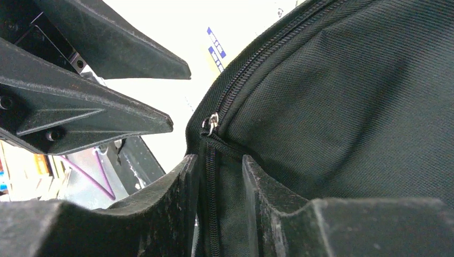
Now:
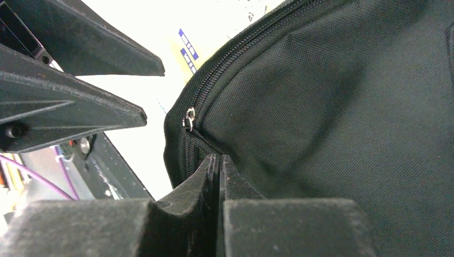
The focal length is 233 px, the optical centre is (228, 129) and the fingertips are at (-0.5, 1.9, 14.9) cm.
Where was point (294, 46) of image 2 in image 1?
[330, 43]
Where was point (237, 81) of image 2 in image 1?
[267, 84]
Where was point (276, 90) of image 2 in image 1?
[309, 92]
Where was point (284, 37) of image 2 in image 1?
[317, 34]
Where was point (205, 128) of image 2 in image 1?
[230, 135]
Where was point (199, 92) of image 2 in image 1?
[224, 97]
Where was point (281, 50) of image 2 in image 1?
[315, 48]
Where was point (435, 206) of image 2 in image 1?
out of view
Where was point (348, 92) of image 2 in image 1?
[390, 92]
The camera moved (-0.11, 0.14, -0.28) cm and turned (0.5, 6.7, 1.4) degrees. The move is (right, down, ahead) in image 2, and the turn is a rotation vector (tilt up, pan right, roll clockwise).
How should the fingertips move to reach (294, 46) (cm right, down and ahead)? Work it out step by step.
In image 1: (330, 43)
Lens distortion: small
With the camera's turn undone = (330, 43) rotated by (-0.5, -6.7, -1.4) degrees = (297, 47)
Parallax in x = 297 - 294 = 3 px, too small to triangulate
Estimated depth ≈ 13.6 cm
Right of the camera = (x - centre x) · depth / focal length = (294 - 228) · 13.6 / 233 = 3.9 cm
Down from the camera = (y - centre y) · depth / focal length = (46 - 129) · 13.6 / 233 = -4.8 cm
Offset = (right, down, depth) - fingertips = (3.9, -4.8, 13.6) - (-0.5, 1.9, 14.9) = (4.4, -6.7, -1.3) cm
Between the fingers? no
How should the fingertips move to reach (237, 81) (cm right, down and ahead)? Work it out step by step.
In image 1: (267, 84)
Lens distortion: small
With the camera's turn undone = (267, 84) rotated by (-0.5, -6.7, -1.4) degrees = (238, 86)
Parallax in y = 86 - 81 = 5 px, too small to triangulate
Estimated depth ≈ 14.5 cm
Right of the camera = (x - centre x) · depth / focal length = (237 - 228) · 14.5 / 233 = 0.6 cm
Down from the camera = (y - centre y) · depth / focal length = (81 - 129) · 14.5 / 233 = -3.0 cm
Offset = (right, down, depth) - fingertips = (0.6, -3.0, 14.5) - (-0.5, 1.9, 14.9) = (1.1, -4.9, -0.4) cm
Between the fingers? no
